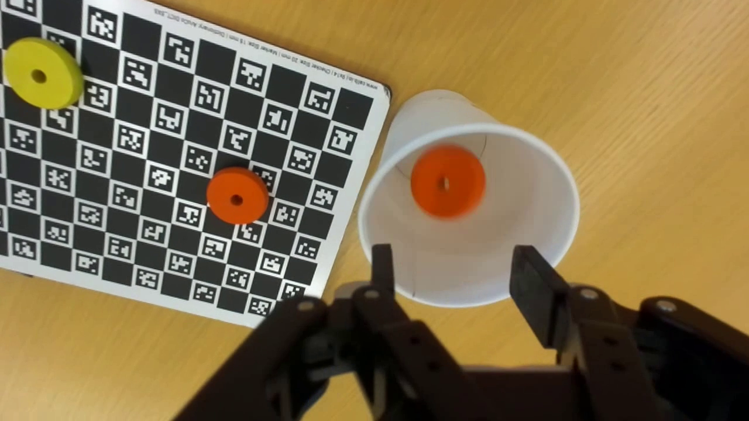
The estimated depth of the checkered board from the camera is 0.27 metres.
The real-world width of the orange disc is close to 0.04 metres.
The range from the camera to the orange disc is 0.22 metres.
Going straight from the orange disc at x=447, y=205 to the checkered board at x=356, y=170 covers 0.07 metres.
